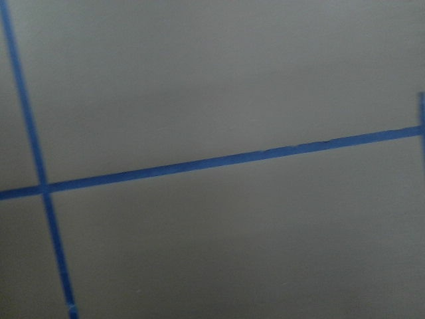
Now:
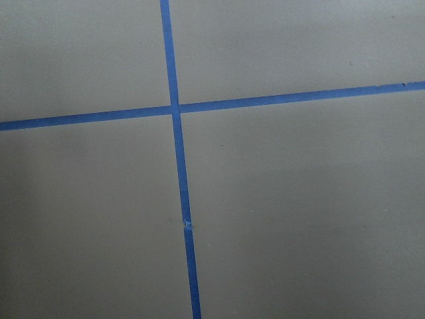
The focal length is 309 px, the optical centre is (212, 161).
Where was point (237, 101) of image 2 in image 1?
[110, 176]
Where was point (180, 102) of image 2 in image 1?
[49, 181]
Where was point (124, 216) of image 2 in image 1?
[5, 301]
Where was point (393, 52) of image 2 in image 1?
[278, 112]
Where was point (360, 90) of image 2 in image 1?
[243, 156]
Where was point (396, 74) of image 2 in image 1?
[283, 136]
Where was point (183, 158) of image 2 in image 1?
[59, 240]
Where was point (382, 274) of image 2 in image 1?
out of view
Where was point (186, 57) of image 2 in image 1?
[51, 133]
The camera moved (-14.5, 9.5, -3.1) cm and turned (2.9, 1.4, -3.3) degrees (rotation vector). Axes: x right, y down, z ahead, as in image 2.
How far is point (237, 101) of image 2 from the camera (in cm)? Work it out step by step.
Same point in image 1: (110, 176)
Lens distortion: small
Without the rotation = (110, 176) rotated by (-2.9, -1.4, 3.3) degrees = (100, 186)
Parallax in x = 100 − 237 = -137 px
Pixels from centre = 100 − 212 = -112 px
Depth = (focal length × move right − pixels from centre × move ahead) ÷ parallax = (309 × (-14.5) − (-112) × (-3.1)) ÷ (-137) = (-4480.5 − 347.2) ÷ (-137) = -4827.7 ÷ (-137) = 35.2 cm
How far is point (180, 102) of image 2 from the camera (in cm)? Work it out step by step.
Same point in image 1: (49, 181)
Lens distortion: small
Without the rotation = (49, 181) rotated by (-2.9, -1.4, 3.3) degrees = (37, 187)
Parallax in x = 37 − 180 = -143 px
Pixels from centre = 37 − 212 = -175 px
Depth = (focal length × move right − pixels from centre × move ahead) ÷ parallax = (309 × (-14.5) − (-175) × (-3.1)) ÷ (-143) = (-4480.5 − 542.5) ÷ (-143) = -5023 ÷ (-143) = 35.1 cm
